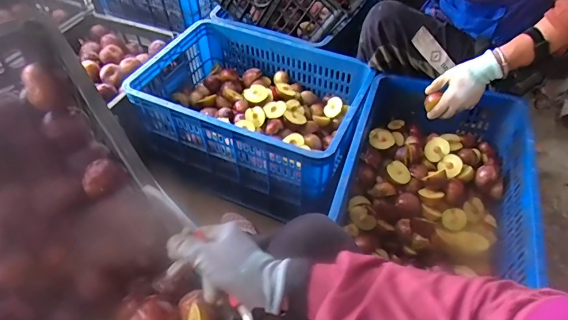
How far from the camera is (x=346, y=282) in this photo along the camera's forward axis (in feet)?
1.193

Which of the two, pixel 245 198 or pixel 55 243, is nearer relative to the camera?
pixel 55 243

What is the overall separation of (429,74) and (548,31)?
0.276 m

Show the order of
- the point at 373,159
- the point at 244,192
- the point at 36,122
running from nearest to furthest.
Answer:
1. the point at 36,122
2. the point at 373,159
3. the point at 244,192

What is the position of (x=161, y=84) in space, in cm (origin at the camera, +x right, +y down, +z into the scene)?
(-33.7, -20.8, 109.0)

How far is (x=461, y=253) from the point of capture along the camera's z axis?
2.663 ft

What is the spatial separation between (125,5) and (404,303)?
1680mm

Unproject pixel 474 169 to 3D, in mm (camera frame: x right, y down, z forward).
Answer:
(469, 23, 924)

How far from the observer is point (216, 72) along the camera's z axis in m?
1.151

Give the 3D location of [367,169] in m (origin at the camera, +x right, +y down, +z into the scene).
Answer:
(0.201, 0.024, 0.917)

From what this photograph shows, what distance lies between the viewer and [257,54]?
3.736 ft

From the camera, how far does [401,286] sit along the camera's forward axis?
1.161 feet

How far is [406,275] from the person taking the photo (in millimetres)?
362

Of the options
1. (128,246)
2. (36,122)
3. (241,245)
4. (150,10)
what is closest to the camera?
(241,245)

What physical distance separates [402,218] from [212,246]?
56.6 centimetres

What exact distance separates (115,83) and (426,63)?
2.557 ft

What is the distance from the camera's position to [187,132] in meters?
0.943

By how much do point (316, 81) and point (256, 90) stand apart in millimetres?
186

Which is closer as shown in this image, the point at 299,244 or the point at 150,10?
the point at 299,244

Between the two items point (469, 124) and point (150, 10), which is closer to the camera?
point (469, 124)

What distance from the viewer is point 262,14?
114.5 cm

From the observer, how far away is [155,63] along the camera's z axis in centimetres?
100.0

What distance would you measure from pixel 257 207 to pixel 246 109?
0.889 feet
